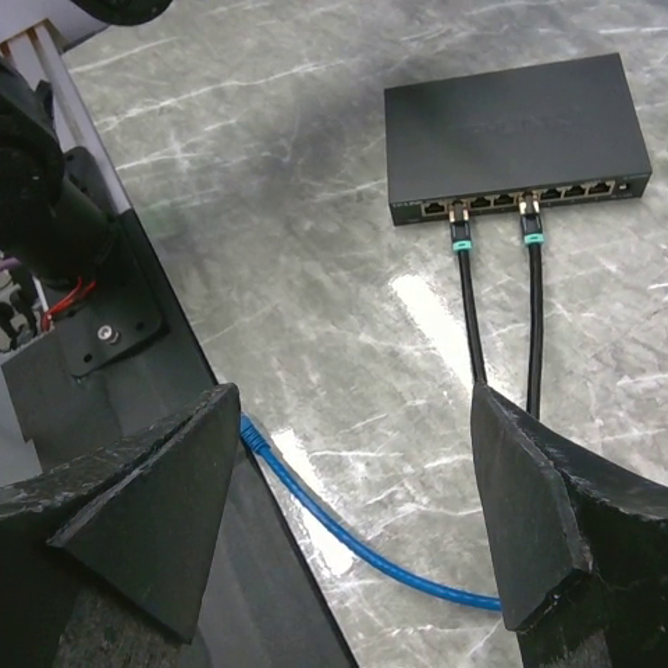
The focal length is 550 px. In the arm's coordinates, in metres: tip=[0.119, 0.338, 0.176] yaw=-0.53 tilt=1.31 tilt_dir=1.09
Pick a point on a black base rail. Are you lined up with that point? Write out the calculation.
Black base rail: at (210, 443)
Going straight down, the gripper lands at: (425, 491)
Offset right in the picture ≈ -0.026 m
Offset up in the picture ≈ -0.017 m, after correcting for the viewing angle (in raw pixels, the point is above the landing spot)
Picture right, in the arm's axes = (cos(yaw), sin(yaw)) = (cos(-0.53), sin(-0.53)) = (0.863, -0.506)
Picture up, in the arm's axes = (-sin(yaw), cos(yaw)) = (0.506, 0.863)
Move = offset right * picture right + offset up * picture up = -0.026 * (0.863, -0.506) + (-0.017) * (0.506, 0.863) = (-0.031, -0.002) m
New position = tip + move = (0.119, 0.338) + (-0.031, -0.002) = (0.088, 0.336) m
Length of the move = sqrt((-0.031)^2 + (-0.002)^2) = 0.031 m
Lined up (within 0.02 m)? 0.031 >= 0.02, so no
